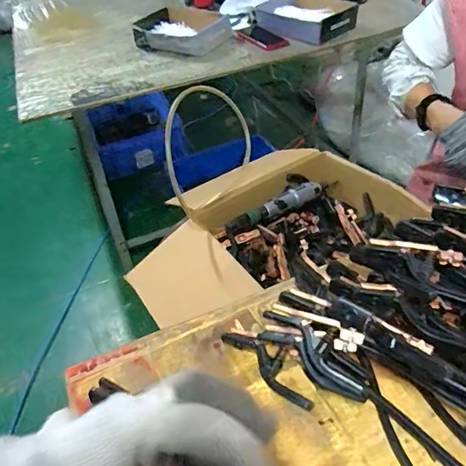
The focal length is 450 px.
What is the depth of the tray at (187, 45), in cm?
135.1
